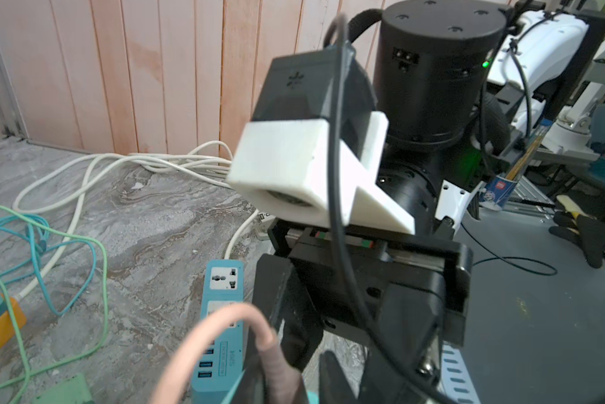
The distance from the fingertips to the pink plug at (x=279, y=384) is 1 cm.
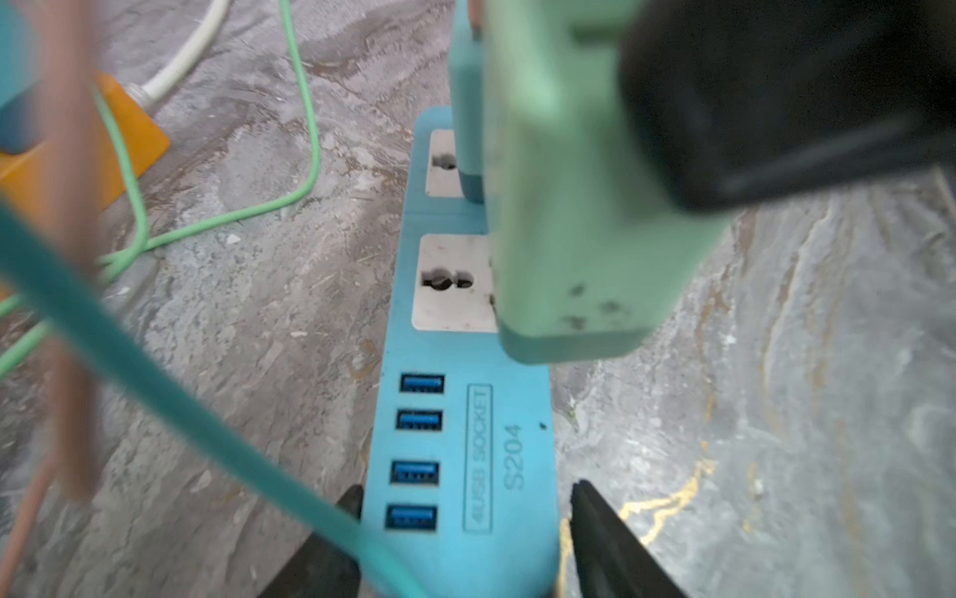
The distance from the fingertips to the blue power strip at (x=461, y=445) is 2 cm.
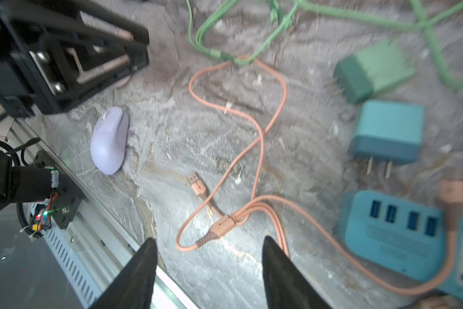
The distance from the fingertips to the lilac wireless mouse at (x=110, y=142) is 27 cm.
